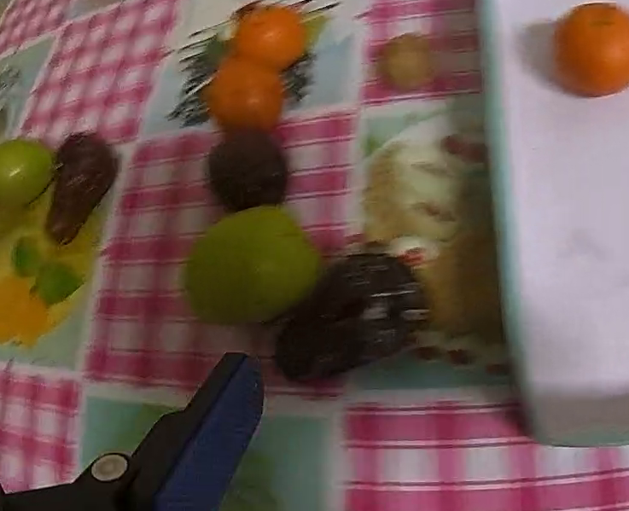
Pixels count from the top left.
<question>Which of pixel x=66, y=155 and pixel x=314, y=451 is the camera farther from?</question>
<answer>pixel x=66, y=155</answer>
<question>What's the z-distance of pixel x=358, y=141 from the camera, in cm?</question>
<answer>~22.0 cm</answer>
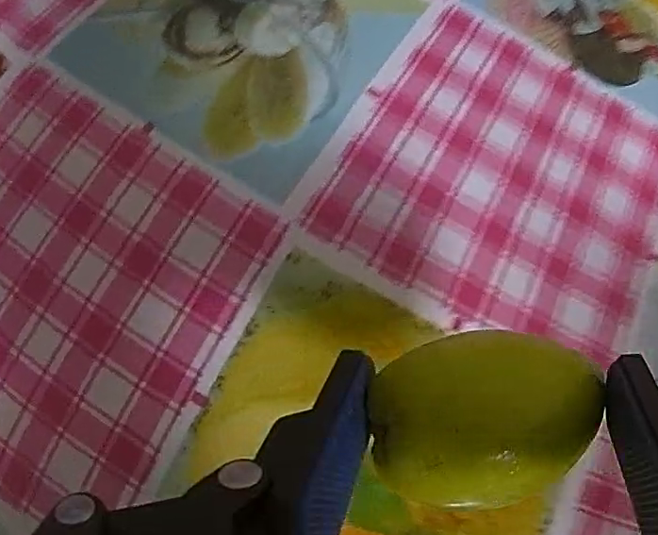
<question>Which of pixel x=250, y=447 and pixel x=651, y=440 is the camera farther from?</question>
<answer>pixel x=250, y=447</answer>
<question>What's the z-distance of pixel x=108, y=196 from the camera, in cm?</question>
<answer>~18.3 cm</answer>
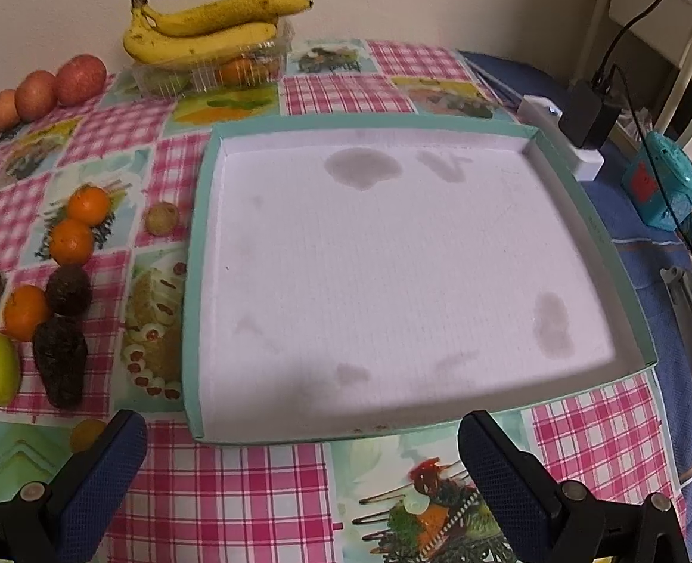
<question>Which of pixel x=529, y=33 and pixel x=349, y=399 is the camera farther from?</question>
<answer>pixel x=529, y=33</answer>
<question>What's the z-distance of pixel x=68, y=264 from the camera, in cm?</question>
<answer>~19.6 cm</answer>
